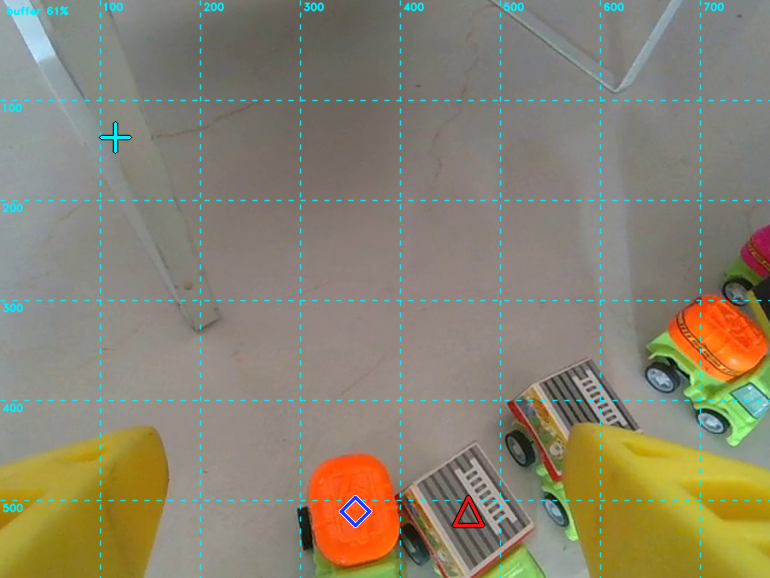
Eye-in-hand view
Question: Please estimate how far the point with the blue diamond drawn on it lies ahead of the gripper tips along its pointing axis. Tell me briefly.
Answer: 0.033 m from the fingertips.

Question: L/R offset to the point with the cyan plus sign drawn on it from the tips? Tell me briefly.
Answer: Approximately 0.061 m to the left.

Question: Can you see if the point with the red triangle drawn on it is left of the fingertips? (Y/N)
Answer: N

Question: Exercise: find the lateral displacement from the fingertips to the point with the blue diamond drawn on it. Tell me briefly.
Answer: Estimate: 0.002 m to the left.

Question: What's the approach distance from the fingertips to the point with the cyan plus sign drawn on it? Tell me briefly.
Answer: 0.058 m more.

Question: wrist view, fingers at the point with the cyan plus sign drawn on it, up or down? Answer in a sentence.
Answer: Head up to aim at the point with the cyan plus sign drawn on it.

